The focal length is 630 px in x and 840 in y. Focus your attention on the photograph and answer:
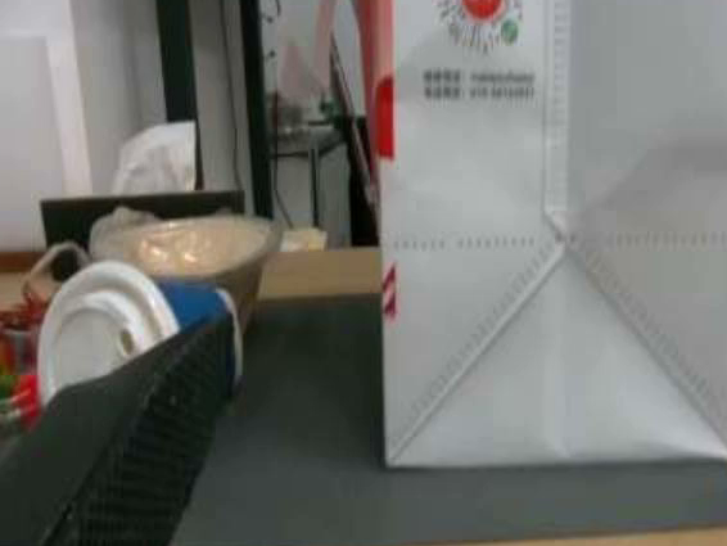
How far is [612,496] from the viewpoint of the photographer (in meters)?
0.293

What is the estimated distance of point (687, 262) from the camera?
0.296m

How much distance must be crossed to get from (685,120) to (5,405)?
0.393m

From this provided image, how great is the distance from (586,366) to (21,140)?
2.653 ft

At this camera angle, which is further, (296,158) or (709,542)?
(296,158)

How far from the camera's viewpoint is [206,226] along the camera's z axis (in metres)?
0.638

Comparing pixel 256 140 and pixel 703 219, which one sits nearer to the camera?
pixel 703 219

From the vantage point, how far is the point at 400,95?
302 millimetres

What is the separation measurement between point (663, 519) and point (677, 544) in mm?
15

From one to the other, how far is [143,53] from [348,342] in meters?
0.673

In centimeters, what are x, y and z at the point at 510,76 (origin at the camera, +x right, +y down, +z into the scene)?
(7.2, -7.2, 29.9)

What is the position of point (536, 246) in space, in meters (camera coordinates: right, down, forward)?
(0.088, -0.010, 0.308)

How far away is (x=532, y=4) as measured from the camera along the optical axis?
295mm

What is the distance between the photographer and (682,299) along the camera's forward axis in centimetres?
30.0

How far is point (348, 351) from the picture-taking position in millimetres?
514

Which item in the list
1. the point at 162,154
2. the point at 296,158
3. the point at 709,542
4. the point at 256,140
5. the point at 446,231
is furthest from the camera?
the point at 296,158

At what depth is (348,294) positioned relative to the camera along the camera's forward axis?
0.668 meters

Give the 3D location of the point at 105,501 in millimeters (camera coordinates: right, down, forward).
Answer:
(-31, 21, 79)

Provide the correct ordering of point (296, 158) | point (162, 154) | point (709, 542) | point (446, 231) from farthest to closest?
point (296, 158), point (162, 154), point (446, 231), point (709, 542)

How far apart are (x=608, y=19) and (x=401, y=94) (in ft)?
0.336

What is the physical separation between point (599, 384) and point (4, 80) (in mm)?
834

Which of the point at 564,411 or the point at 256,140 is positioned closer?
the point at 564,411

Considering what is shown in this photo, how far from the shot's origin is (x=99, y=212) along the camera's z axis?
78.3 centimetres
